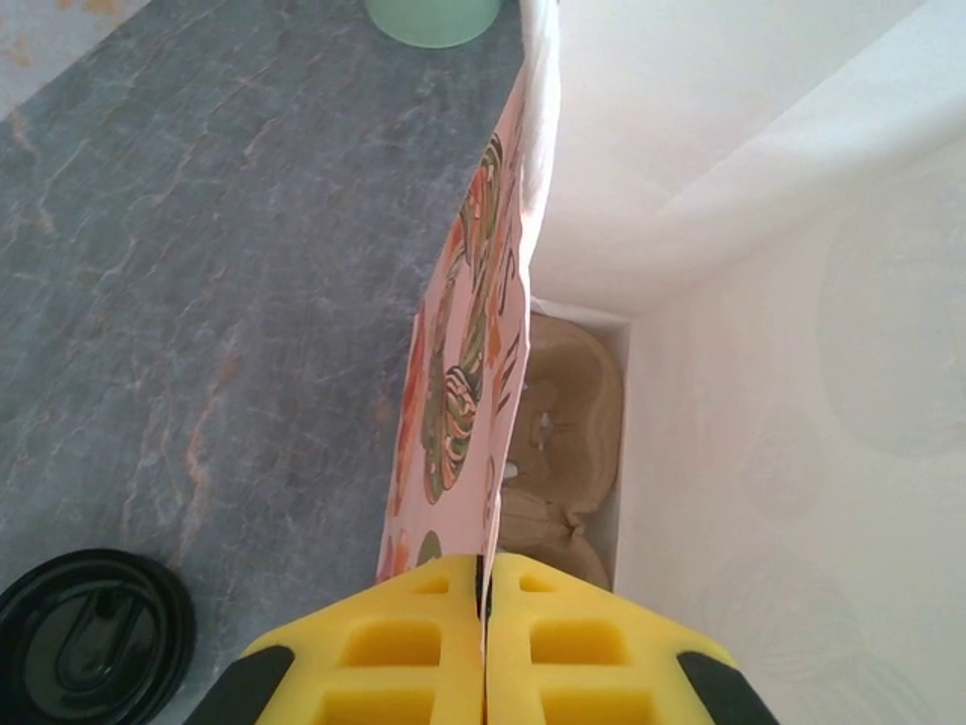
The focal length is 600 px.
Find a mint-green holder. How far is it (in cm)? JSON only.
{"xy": [424, 23], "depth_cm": 42.9}
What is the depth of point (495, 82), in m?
0.44
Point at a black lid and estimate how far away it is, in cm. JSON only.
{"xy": [98, 623], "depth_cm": 29.2}
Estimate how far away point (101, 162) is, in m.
0.41
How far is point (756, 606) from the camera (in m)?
0.18
